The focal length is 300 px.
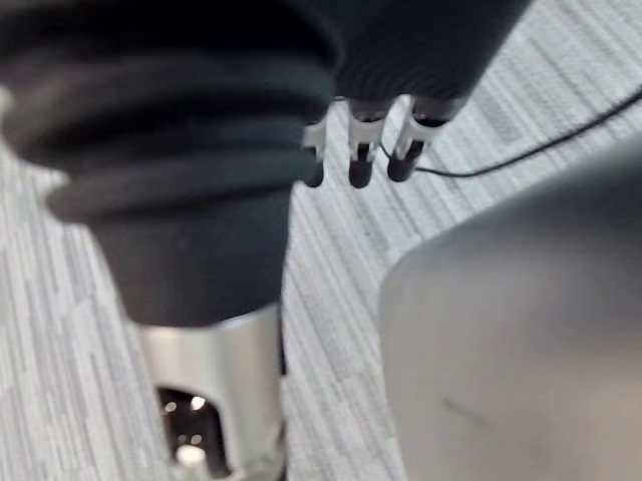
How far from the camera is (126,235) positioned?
0.052 metres

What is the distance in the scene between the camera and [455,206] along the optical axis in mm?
569

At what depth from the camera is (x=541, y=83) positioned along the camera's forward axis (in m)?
0.532

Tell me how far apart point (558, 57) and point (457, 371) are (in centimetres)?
65.0

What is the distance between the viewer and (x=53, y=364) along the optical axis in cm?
104.4

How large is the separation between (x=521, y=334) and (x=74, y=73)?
0.120 meters

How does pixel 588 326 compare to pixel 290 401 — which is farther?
pixel 290 401

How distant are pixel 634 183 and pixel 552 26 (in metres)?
0.643

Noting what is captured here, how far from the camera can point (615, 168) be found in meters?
0.126

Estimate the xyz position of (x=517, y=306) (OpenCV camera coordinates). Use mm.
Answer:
(79, 21, 118)

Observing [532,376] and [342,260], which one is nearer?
[532,376]

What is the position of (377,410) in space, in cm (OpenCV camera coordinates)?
(12.4, 31.0, 59.1)

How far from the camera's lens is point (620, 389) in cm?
7.2

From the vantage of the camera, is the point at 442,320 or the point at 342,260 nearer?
the point at 442,320

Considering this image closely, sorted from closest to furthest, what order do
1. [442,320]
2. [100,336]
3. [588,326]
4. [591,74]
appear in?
[588,326] < [442,320] < [591,74] < [100,336]

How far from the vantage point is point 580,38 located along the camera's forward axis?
0.512m

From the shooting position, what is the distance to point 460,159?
1.884 feet

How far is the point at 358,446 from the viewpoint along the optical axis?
59.9cm

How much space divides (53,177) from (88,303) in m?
0.571

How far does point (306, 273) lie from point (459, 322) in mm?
525

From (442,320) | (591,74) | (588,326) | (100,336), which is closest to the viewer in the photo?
(588,326)

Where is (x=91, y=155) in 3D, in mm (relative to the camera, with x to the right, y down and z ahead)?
(-33, -15, 45)

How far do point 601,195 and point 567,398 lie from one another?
92 mm
